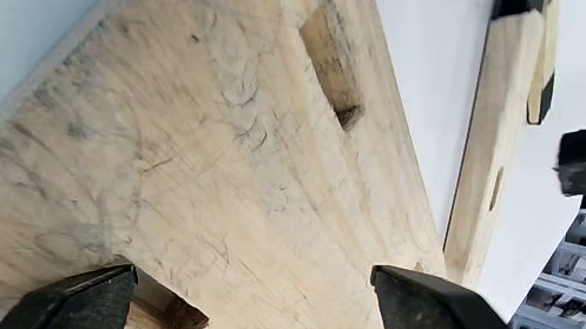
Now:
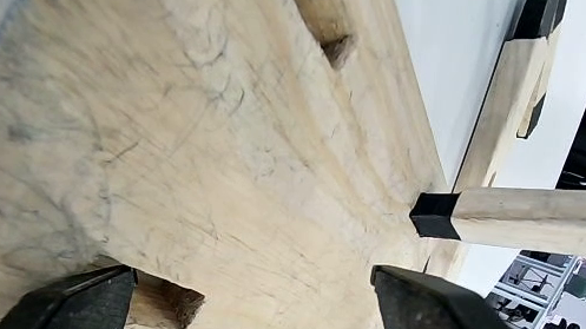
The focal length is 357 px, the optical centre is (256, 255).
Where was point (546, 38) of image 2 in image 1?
[538, 10]
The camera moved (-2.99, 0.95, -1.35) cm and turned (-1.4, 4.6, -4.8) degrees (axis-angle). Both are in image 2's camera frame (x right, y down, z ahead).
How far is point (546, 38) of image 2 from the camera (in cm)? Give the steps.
Match in image 1: (538, 10)
Lens distortion: small
With the camera's turn undone = (538, 10) rotated by (1.4, -4.6, 4.8) degrees = (517, 34)
Shift in x = 517 - 546 = -29 px
Pixels from centre = 517 - 256 = 261 px
Depth = (focal length * move right - pixels from centre * move ahead) / shift = (357 * (-2.99) - 261 * (-1.35)) / (-29) = (-1067.43 - (-352.35)) / (-29) = -715.08 / (-29) = 24.7 cm
